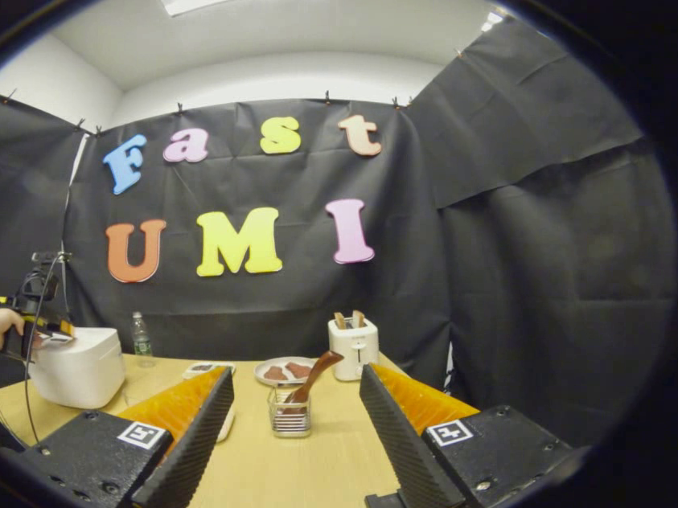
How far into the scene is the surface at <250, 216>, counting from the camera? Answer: It's about 103.6 centimeters away.
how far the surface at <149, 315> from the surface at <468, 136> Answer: My estimate is 157.6 centimeters.
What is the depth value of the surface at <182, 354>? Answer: 84.5 centimeters or so.
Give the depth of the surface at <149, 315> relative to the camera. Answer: 84.0 centimeters.
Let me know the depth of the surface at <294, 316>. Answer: The camera is 97.8 centimeters from the surface at <294, 316>.
